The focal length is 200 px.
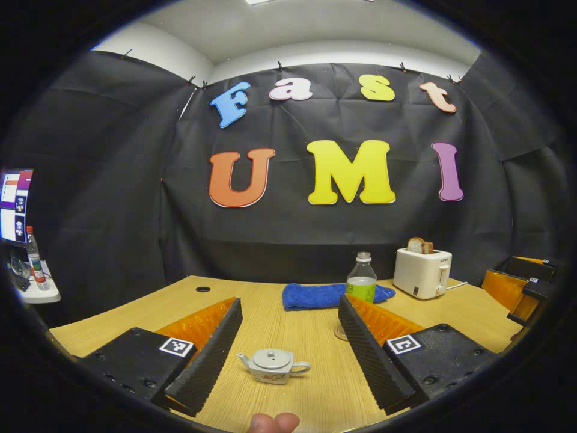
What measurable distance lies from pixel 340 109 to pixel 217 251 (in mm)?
904

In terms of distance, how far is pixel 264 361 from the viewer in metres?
0.182

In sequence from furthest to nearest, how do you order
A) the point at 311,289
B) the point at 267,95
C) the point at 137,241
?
the point at 267,95, the point at 137,241, the point at 311,289

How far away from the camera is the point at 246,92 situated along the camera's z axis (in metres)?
0.844

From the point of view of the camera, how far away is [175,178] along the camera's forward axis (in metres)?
0.806

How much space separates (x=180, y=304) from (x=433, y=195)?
1.002m

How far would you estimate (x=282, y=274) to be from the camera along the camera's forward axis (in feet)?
2.340

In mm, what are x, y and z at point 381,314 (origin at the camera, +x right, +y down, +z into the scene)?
(61, 72, 99)

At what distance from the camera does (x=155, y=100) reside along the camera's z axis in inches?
26.30

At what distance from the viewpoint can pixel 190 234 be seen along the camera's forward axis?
0.775 meters

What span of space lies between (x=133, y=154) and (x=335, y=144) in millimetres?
910

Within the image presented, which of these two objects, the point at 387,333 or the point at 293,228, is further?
the point at 293,228

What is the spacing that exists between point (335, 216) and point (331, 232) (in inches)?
2.66

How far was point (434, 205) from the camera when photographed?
614mm

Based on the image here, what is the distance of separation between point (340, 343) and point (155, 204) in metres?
0.939

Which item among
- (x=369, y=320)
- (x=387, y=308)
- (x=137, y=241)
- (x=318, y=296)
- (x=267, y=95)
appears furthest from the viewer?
(x=267, y=95)

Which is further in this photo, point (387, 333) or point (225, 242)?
point (225, 242)

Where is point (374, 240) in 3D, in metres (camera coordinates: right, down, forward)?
(0.320, 0.098, 0.656)

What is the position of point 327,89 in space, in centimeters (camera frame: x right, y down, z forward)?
(19.9, -73.7, 76.6)

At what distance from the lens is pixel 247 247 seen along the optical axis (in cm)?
73.3

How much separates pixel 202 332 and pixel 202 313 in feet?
0.077

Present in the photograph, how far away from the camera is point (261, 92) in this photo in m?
0.826

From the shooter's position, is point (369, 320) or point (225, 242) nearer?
point (369, 320)
